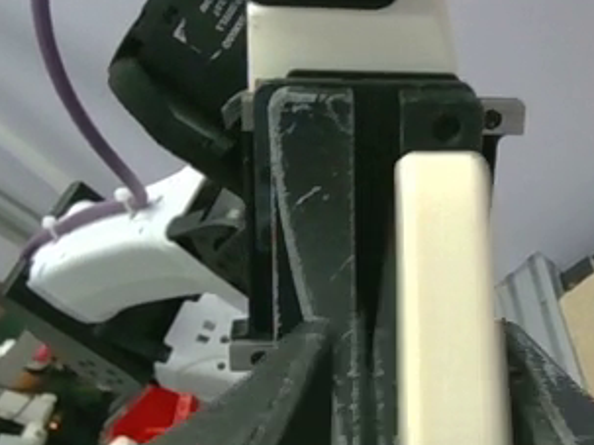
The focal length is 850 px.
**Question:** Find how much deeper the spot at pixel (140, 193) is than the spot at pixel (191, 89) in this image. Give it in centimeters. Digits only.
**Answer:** 16.1

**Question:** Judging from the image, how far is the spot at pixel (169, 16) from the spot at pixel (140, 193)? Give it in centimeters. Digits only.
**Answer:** 18.1

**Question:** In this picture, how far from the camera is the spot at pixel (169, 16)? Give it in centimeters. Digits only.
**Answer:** 30.2

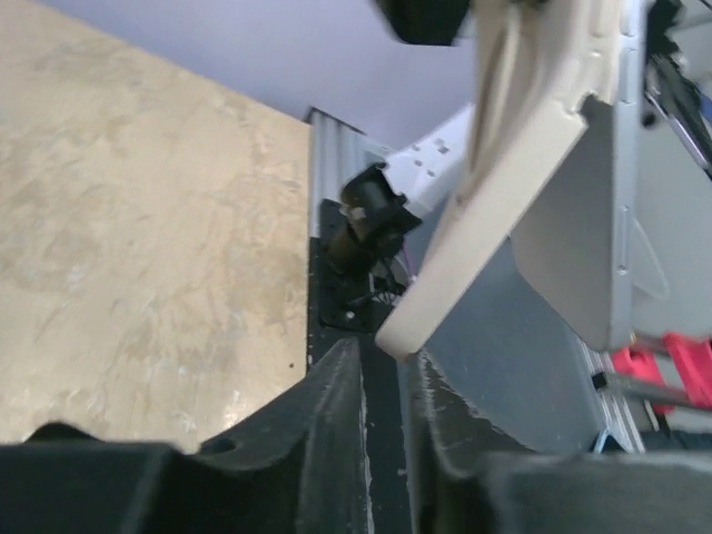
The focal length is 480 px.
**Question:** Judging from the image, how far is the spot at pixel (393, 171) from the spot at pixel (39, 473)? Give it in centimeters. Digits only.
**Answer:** 49.5

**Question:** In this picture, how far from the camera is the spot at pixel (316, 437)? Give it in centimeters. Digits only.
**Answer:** 7.8

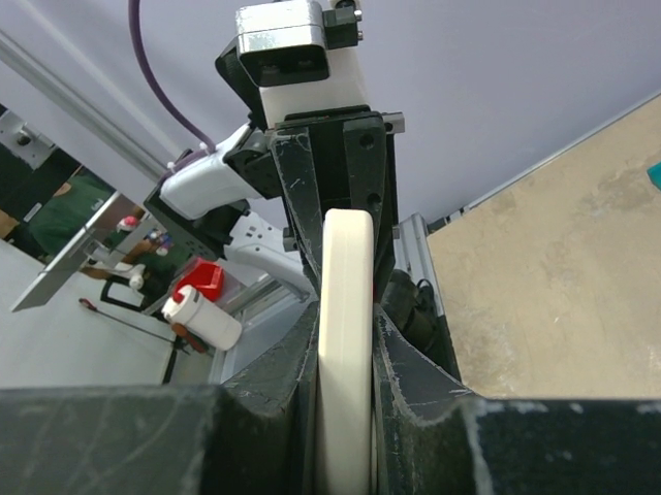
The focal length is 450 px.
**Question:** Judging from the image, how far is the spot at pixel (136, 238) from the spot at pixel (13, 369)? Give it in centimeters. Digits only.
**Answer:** 178.1

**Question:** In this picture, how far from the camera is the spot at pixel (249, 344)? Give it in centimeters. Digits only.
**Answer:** 101.0

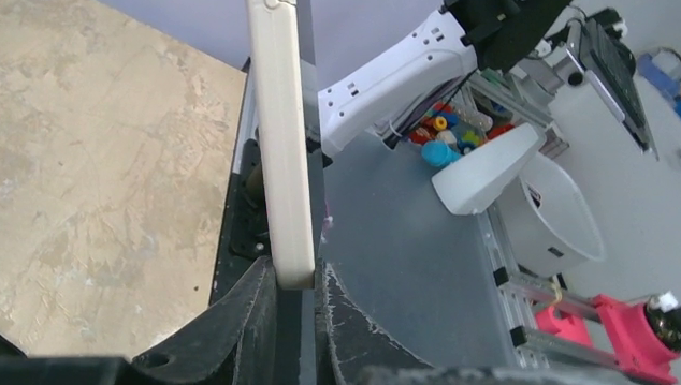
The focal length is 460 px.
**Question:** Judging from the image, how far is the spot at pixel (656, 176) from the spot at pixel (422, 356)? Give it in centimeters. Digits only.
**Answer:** 227.9

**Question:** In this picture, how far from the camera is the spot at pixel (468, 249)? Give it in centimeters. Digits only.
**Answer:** 84.8

